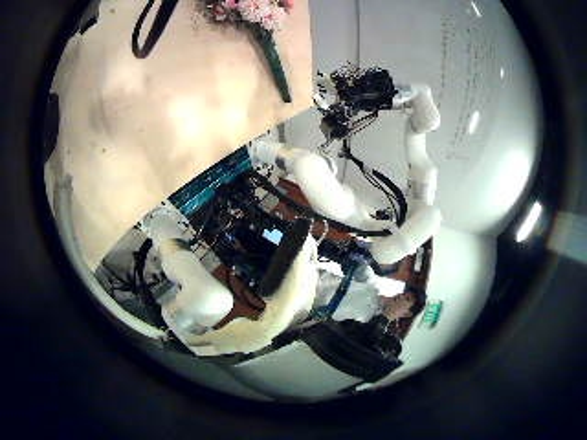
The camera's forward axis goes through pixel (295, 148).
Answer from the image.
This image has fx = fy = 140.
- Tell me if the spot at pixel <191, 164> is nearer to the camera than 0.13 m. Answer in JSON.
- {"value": false}
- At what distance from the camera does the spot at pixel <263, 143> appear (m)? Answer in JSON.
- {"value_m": 0.53}
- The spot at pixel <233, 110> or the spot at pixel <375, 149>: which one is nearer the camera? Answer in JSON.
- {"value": "spot at pixel <233, 110>"}
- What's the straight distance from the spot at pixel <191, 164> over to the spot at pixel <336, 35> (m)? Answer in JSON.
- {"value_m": 1.20}
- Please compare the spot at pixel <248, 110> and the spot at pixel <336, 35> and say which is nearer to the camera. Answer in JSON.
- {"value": "spot at pixel <248, 110>"}
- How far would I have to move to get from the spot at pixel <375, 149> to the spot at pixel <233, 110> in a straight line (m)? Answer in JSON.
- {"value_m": 1.16}
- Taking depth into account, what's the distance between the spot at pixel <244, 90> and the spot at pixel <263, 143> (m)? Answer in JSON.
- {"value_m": 0.22}
